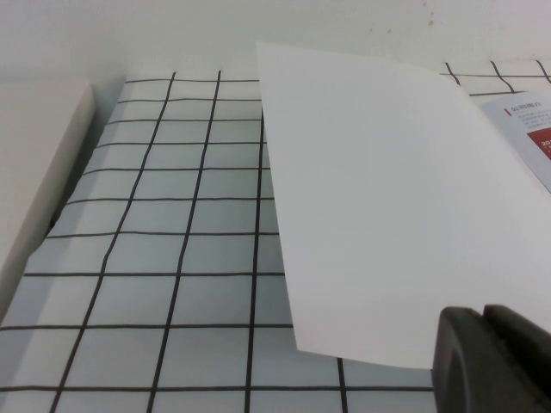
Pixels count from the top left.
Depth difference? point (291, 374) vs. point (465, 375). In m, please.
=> Depth difference is 0.193 m.
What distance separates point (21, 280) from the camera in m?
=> Close to 0.333 m.
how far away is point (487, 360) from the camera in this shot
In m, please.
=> That's 0.087 m.
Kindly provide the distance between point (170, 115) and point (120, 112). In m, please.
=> About 0.050 m.
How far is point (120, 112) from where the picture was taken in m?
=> It's roughly 0.502 m from the lens.
